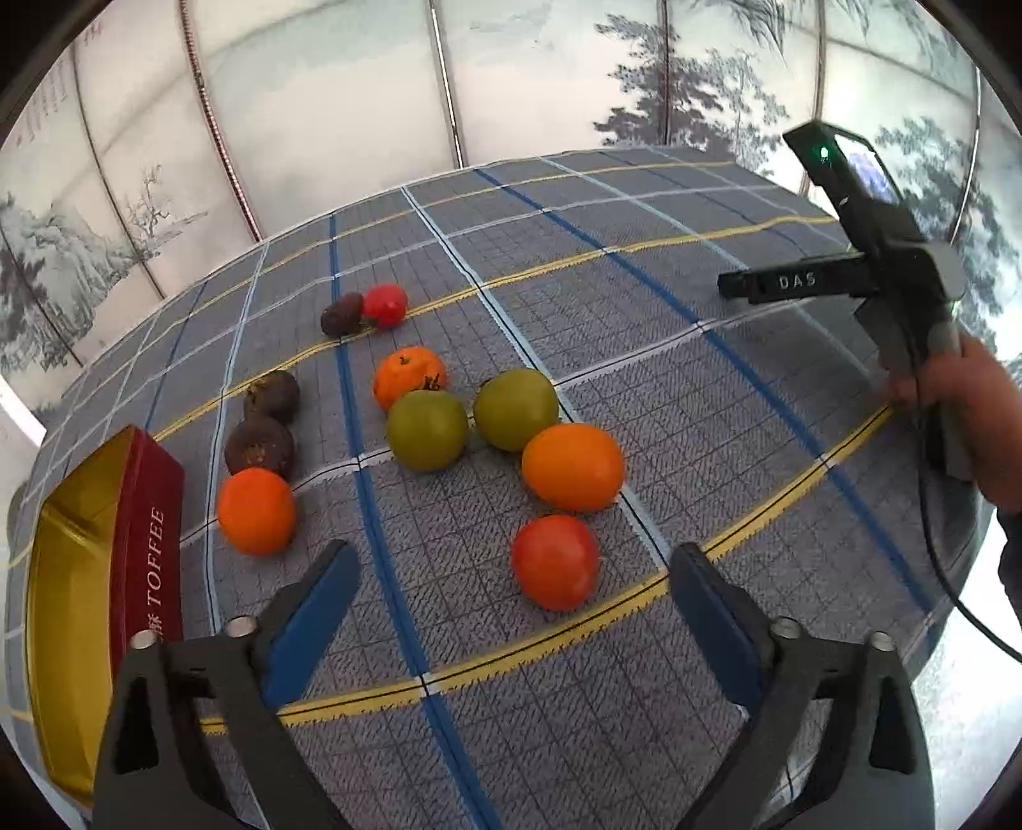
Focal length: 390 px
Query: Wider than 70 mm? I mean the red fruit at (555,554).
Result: no
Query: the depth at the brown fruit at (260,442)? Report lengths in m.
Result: around 0.170 m
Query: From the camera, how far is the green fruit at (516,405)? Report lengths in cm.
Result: around 15.8 cm
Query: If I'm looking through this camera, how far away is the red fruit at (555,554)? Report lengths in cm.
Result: around 12.2 cm
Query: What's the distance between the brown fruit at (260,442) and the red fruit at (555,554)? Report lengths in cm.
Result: around 15.4 cm
